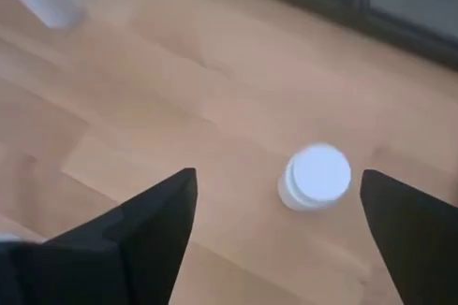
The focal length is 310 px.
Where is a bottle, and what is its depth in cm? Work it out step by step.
Location: (317, 176)
Endpoints: (282, 177), (350, 177)
Apparent span = 350 - 282 = 68 px
True span ≈ 4.4 cm
Distance = focal length × true span / apparent span = 310 × 4.4 / 68 = 20.1 cm
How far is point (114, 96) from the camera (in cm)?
27.7
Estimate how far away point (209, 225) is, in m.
0.244
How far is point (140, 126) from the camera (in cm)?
26.9
